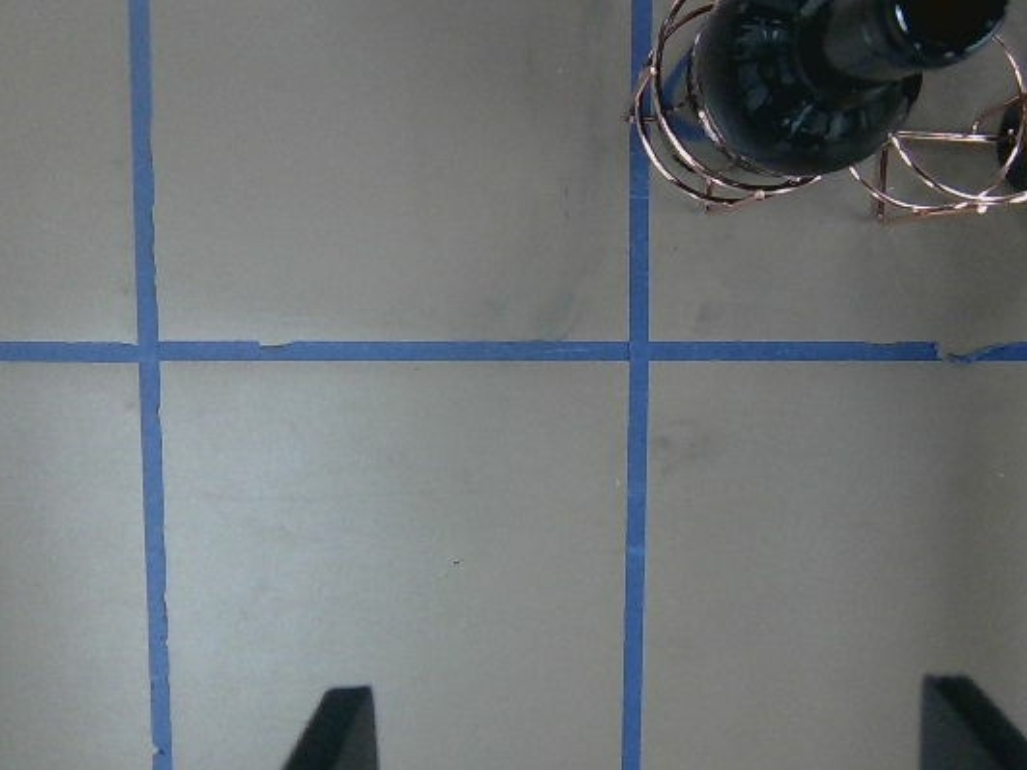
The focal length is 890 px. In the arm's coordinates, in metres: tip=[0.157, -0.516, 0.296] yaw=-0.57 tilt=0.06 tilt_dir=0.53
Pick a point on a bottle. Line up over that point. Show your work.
Bottle: at (813, 51)
Spot straight below the gripper: (586, 462)
Gap right in the image ≈ 0.057 m
Gap up in the image ≈ 0.141 m
Image right, in the arm's axes = (cos(yaw), sin(yaw)) = (cos(-0.57), sin(-0.57)) = (0.842, -0.540)
Image up, in the arm's axes = (-sin(yaw), cos(yaw)) = (0.540, 0.842)
Move = gap right × image right + gap up × image up = 0.057 × (0.842, -0.540) + 0.141 × (0.540, 0.842) = (0.124, 0.088) m
Goal = tip + move = (0.157, -0.516) + (0.124, 0.088) = (0.281, -0.428) m
Distance to move = √(0.124² + 0.088²) = 0.152 m
Lined up to begin with (within 0.02 m)? 0.152 ≥ 0.02, so no
